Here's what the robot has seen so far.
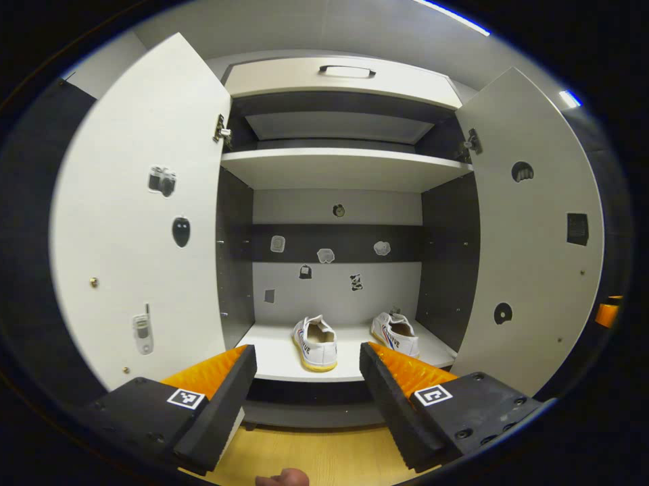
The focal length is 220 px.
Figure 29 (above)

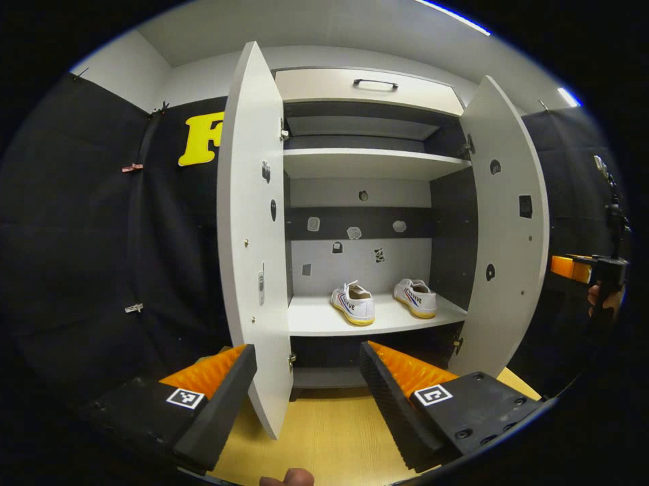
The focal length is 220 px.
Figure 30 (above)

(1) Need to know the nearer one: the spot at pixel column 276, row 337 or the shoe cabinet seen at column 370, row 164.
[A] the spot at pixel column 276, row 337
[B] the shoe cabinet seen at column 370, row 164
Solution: [A]
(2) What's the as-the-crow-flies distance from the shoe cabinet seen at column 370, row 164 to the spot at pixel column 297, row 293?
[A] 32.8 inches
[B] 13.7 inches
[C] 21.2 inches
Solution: [C]
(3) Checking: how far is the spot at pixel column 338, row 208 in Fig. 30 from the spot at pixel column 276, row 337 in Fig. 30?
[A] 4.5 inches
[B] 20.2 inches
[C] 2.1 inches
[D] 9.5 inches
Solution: [B]
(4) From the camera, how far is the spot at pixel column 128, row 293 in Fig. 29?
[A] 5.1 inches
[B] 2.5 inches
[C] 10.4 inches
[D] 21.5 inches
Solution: [A]
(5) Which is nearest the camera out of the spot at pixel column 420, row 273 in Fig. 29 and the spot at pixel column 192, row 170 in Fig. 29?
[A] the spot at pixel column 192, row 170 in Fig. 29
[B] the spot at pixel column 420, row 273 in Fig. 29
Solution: [A]
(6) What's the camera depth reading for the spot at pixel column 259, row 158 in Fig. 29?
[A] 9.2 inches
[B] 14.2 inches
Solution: [B]
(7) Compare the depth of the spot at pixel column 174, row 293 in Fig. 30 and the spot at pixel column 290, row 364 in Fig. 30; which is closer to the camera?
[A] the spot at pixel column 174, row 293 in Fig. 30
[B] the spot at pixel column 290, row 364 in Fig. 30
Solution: [B]
